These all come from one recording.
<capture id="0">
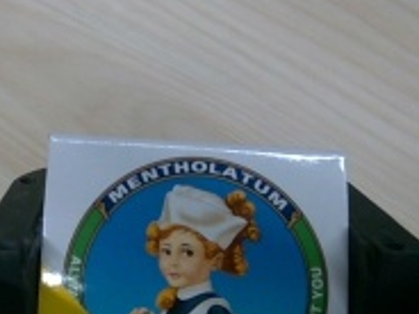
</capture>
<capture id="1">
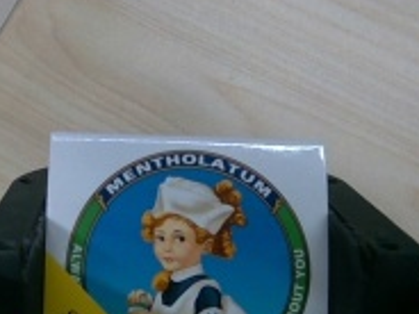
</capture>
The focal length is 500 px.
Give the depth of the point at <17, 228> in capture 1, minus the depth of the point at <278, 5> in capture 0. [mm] -153
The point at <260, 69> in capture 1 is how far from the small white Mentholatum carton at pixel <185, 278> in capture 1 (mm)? 141
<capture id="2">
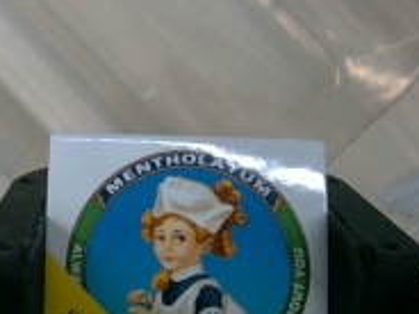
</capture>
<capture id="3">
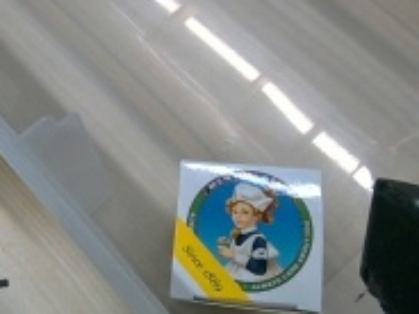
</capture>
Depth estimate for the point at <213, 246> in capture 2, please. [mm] 75
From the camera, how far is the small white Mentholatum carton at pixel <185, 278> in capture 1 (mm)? 70
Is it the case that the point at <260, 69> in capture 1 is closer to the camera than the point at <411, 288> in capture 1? No
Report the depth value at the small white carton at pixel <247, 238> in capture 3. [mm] 153
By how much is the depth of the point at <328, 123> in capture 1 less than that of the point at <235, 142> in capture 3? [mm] 37
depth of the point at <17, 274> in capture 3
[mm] 209
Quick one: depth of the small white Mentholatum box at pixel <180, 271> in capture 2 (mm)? 74
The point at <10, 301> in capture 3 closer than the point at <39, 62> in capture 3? Yes
